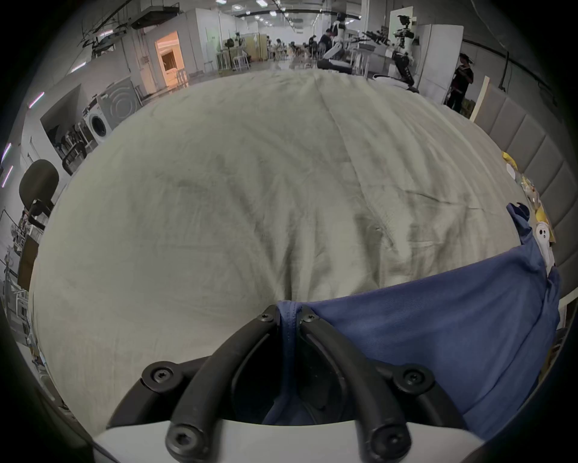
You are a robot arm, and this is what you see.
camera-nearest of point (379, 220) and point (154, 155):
point (379, 220)
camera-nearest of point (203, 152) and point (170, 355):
point (170, 355)
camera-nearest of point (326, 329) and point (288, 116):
point (326, 329)
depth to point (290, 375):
7.7 centimetres
